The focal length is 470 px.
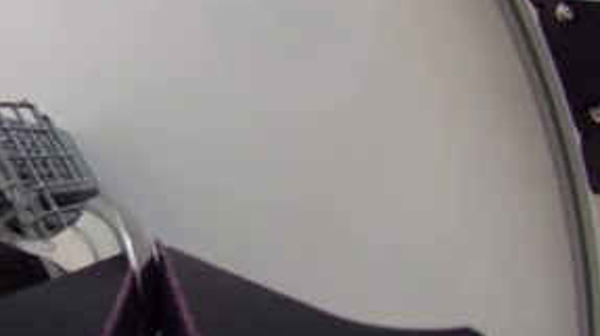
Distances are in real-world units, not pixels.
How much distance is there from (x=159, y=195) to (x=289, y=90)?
10.5cm

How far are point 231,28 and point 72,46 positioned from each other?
110mm

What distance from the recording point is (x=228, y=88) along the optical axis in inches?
11.51

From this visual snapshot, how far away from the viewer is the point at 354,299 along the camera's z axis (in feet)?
0.97

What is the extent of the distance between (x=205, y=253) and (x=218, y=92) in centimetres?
10.2

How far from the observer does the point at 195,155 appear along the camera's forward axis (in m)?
0.29

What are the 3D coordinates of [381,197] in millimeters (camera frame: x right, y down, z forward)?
(52, 18, 298)

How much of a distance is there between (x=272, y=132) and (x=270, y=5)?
0.08 m

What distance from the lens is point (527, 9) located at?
0.27 meters

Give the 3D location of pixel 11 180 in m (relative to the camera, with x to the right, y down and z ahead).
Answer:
(-0.118, 0.007, 0.170)

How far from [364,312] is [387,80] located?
0.15 m

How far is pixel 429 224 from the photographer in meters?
0.30

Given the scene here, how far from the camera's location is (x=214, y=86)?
0.29m

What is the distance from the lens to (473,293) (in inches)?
11.89

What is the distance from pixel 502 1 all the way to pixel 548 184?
0.416ft

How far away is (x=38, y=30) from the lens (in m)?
0.28

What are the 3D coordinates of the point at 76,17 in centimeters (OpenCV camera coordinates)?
(-14.9, -10.4, 28.6)

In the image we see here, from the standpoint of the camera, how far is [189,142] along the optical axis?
0.29 metres
